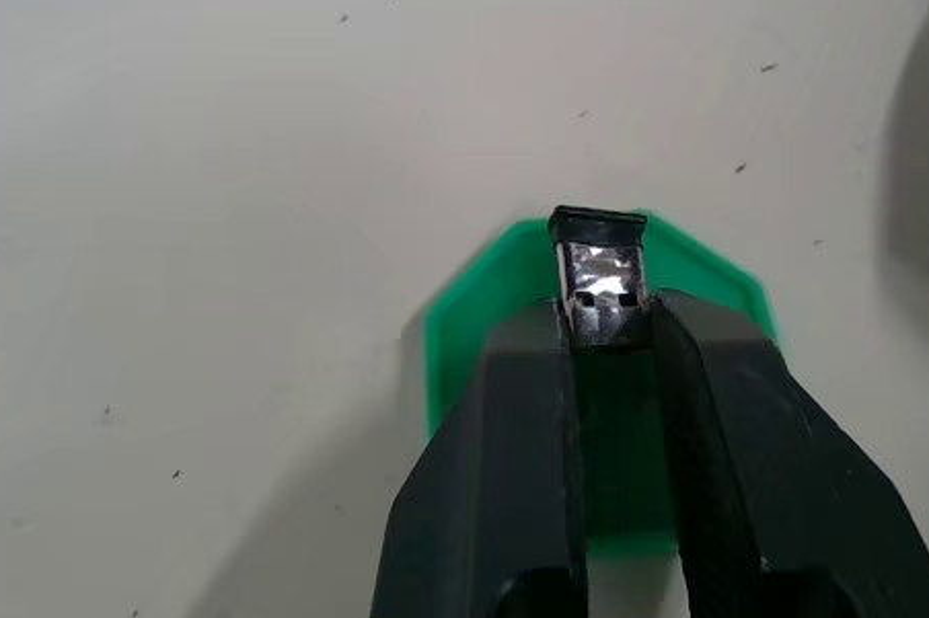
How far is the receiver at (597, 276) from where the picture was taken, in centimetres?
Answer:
10.1 centimetres
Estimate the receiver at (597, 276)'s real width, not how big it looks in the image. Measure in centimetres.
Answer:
1.1 centimetres
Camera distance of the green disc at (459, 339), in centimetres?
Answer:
10.8 centimetres
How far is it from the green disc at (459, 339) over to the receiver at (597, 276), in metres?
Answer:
0.021 metres
